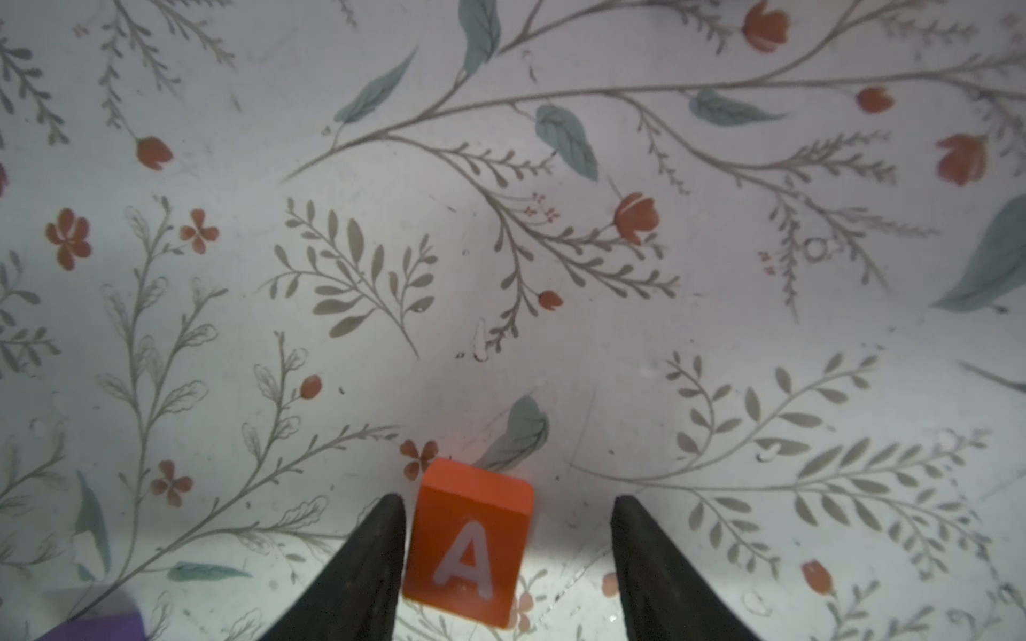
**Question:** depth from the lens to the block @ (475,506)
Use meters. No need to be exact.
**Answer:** I'd estimate 0.09 meters.

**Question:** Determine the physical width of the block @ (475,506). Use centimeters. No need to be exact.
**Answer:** That'd be about 3 centimeters.

